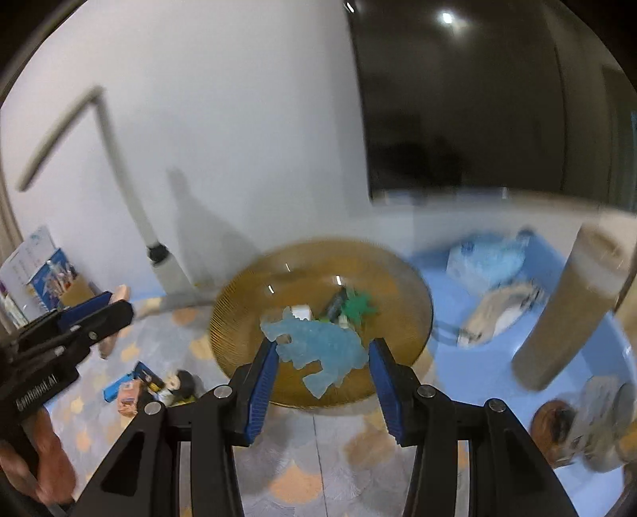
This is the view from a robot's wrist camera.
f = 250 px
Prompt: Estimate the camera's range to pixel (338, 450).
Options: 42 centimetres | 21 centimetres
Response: 21 centimetres

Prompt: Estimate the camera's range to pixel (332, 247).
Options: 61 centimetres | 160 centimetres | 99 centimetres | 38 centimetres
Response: 38 centimetres

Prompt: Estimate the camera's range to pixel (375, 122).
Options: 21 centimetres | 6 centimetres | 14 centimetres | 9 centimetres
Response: 21 centimetres

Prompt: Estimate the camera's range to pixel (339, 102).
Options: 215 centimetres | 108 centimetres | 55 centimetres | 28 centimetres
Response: 28 centimetres

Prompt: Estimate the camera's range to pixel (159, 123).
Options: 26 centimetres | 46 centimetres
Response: 26 centimetres

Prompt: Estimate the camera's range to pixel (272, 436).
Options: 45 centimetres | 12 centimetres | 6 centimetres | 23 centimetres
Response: 23 centimetres

